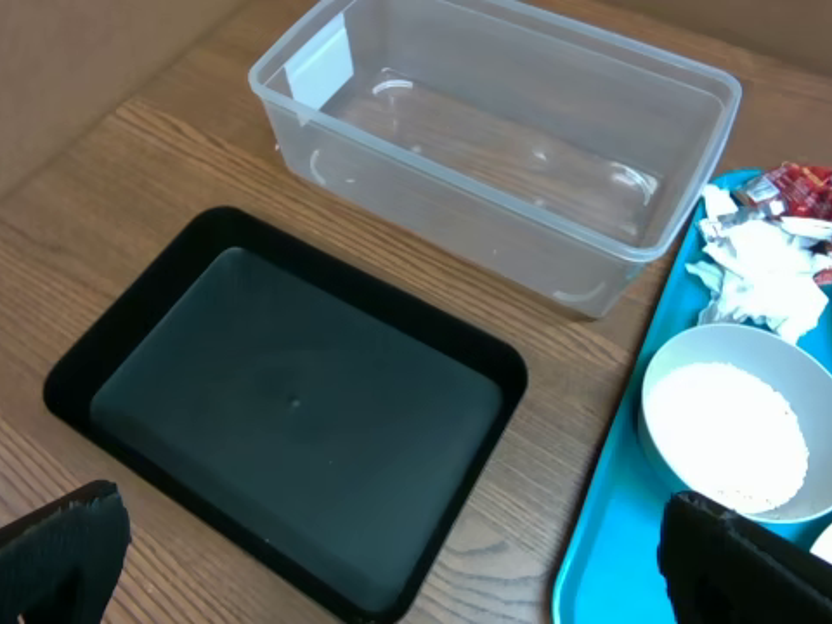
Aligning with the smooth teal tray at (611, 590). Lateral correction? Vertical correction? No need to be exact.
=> Right by 126 millimetres, down by 216 millimetres.
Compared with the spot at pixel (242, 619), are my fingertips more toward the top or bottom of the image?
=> Top.
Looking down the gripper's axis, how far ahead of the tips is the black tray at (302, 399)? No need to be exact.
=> ~253 millimetres.
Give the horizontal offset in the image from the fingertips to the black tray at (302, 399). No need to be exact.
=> Left by 65 millimetres.
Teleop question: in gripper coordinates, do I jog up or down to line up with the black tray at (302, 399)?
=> Down.
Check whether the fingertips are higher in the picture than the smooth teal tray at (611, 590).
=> Yes.
